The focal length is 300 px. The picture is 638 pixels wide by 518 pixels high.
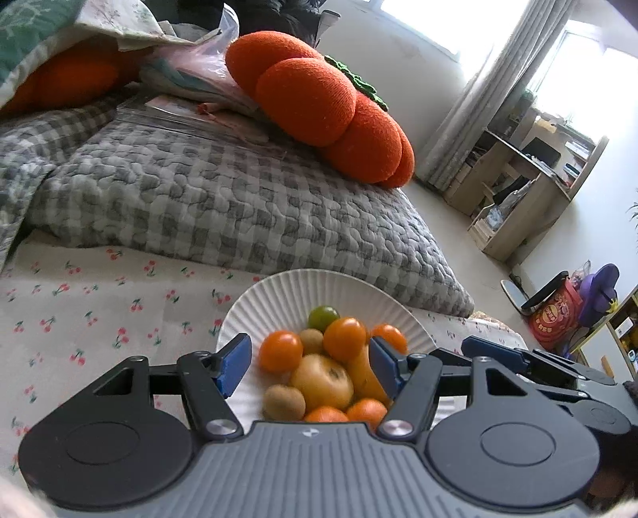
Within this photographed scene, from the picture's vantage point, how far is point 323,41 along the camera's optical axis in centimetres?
161.9

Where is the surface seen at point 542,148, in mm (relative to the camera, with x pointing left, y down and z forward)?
(-1822, -974, 1643)

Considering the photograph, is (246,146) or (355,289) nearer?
(355,289)

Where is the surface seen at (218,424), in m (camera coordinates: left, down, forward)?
(0.021, 0.035, 0.061)

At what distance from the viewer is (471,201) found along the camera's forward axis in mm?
2127

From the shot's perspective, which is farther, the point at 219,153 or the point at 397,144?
the point at 397,144

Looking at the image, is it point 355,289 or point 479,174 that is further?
point 479,174

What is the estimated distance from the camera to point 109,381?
7.1 centimetres

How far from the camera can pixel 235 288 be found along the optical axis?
10.88 inches

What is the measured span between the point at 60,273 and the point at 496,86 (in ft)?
8.323

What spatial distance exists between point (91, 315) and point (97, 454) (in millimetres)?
207

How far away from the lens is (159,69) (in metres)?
0.347

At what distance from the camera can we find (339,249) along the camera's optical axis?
322 millimetres

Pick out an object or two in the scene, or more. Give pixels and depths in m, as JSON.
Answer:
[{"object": "cherry-print cloth", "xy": [80, 311], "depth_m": 0.194}]

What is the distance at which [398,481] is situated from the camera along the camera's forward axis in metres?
0.043

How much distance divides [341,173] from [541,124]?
2474 millimetres

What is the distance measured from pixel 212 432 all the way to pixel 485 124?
8.133 feet

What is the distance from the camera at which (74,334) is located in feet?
0.588
